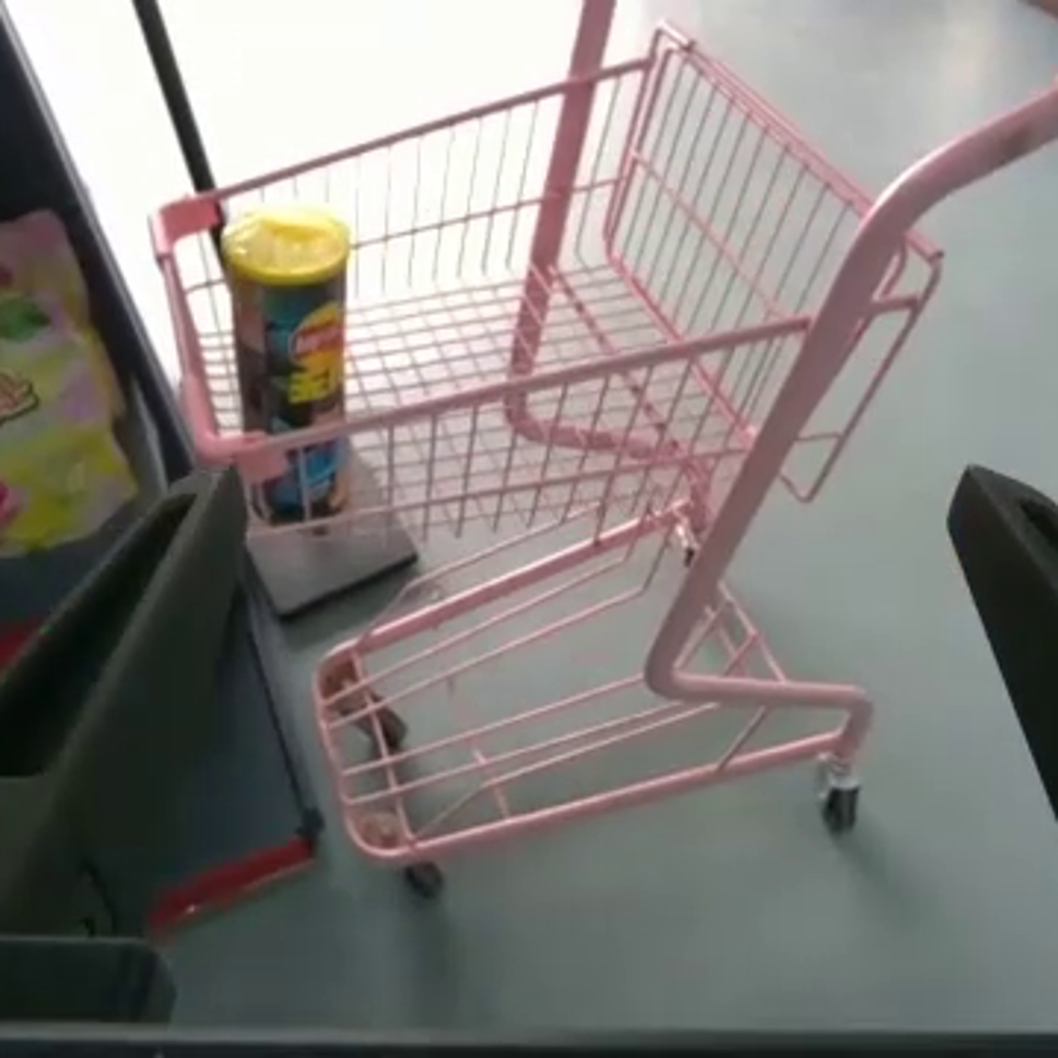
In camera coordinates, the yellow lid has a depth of 52.9 cm.
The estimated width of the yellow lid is 6.8 cm.
